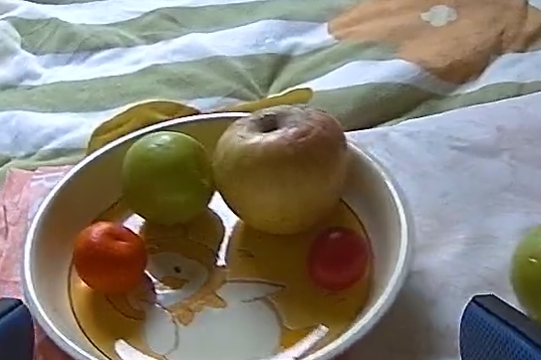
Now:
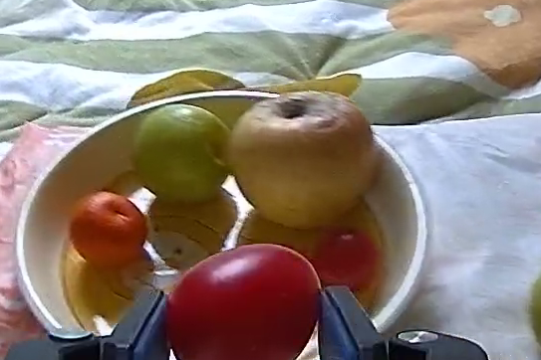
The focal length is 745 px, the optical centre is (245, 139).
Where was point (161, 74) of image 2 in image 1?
[117, 109]
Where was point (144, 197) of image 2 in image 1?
[136, 222]
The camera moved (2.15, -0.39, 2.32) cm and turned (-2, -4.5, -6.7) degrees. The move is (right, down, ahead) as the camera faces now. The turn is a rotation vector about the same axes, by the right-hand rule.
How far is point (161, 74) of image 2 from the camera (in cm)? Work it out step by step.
In image 1: (117, 109)
Lens distortion: small
Without the rotation = (117, 109) rotated by (2, 4.5, 6.7) degrees = (182, 72)
Disparity in x = 182 - 161 = 21 px
Pixels from centre = 182 - 245 = -63 px
Depth = (focal length * move right - pixels from centre * move ahead) / disparity = (745 * 2.15 - (-63) * 2.32) / 21 = (1601.75 - (-146.16)) / 21 = 1747.91 / 21 = 83.2 cm
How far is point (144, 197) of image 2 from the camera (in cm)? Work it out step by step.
In image 1: (136, 222)
Lens distortion: small
Without the rotation = (136, 222) rotated by (2, 4.5, 6.7) degrees = (188, 185)
Disparity in x = 188 - 144 = 44 px
Pixels from centre = 188 - 245 = -57 px
Depth = (focal length * move right - pixels from centre * move ahead) / disparity = (745 * 2.15 - (-57) * 2.32) / 44 = (1601.75 - (-132.24)) / 44 = 1733.99 / 44 = 39.4 cm
